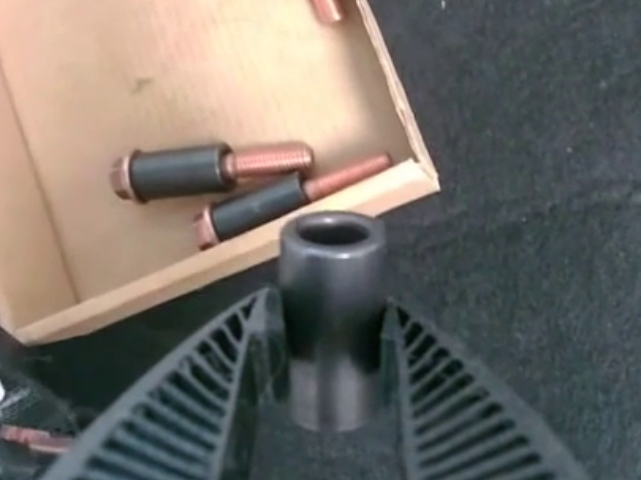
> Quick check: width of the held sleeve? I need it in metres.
about 0.017 m
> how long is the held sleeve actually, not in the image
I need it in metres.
about 0.040 m
